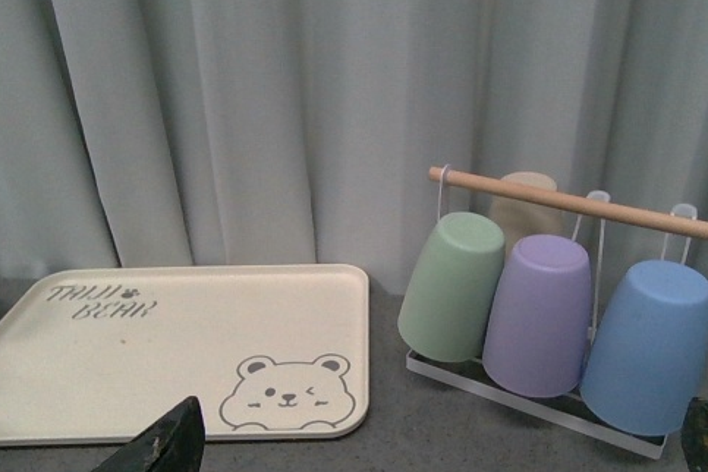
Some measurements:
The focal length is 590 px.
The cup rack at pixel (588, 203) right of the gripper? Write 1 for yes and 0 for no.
1

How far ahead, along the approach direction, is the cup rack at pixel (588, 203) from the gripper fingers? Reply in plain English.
Looking down the gripper's axis, the fingertips are behind the cup rack at pixel (588, 203) by 36.6cm.

